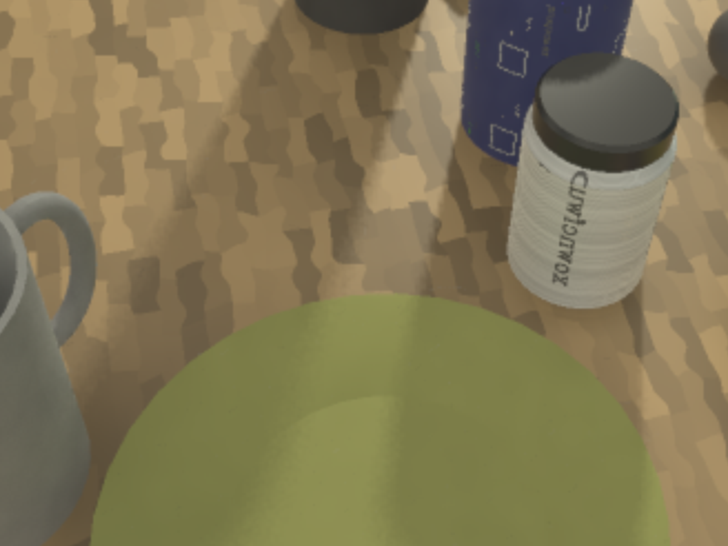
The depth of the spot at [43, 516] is 45 centimetres.
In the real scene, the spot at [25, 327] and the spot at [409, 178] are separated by 23 centimetres, point to point.
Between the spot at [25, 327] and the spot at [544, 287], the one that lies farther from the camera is the spot at [544, 287].
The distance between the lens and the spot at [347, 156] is 58 centimetres.
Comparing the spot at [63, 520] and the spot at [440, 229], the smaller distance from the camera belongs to the spot at [63, 520].
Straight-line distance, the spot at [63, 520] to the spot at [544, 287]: 21 centimetres.
